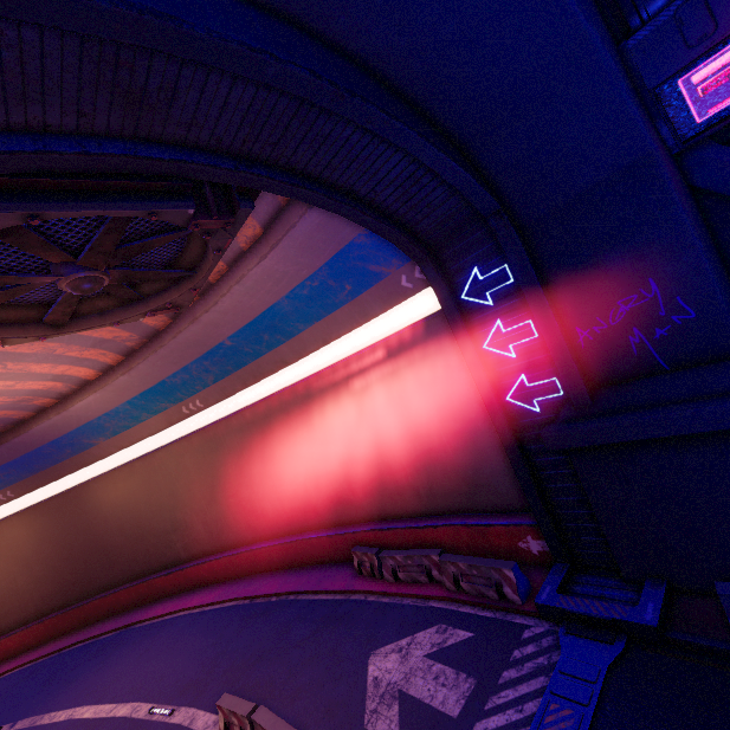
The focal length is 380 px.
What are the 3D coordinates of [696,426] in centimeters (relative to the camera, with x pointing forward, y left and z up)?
(656, -581, -108)

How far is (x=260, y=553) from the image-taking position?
18150 mm

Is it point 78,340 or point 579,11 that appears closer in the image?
point 579,11

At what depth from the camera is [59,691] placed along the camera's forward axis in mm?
15915

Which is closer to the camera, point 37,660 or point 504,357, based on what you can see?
point 504,357

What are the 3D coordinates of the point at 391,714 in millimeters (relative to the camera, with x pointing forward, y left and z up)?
(8203, -568, -7610)

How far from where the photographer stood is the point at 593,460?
825 centimetres

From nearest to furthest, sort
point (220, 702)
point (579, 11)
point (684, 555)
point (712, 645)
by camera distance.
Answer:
point (579, 11)
point (712, 645)
point (684, 555)
point (220, 702)

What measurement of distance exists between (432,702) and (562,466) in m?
5.92

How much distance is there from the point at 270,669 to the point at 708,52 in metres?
17.4

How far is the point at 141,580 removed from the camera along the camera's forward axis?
2140cm

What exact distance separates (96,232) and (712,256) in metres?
11.5

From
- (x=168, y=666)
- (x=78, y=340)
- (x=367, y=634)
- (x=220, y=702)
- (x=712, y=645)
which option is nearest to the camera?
(x=712, y=645)

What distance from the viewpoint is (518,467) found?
9.77 metres

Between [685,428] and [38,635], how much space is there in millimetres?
32689

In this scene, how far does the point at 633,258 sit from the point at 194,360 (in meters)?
15.3

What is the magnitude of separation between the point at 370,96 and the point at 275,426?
13.6 m

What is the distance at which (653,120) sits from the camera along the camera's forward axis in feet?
23.1

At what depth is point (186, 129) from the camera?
591 cm

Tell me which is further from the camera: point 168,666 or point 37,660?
point 37,660

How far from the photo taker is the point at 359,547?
1440 centimetres

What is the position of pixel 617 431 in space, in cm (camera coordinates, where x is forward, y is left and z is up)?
(748, -503, -133)

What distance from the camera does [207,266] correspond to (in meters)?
9.42
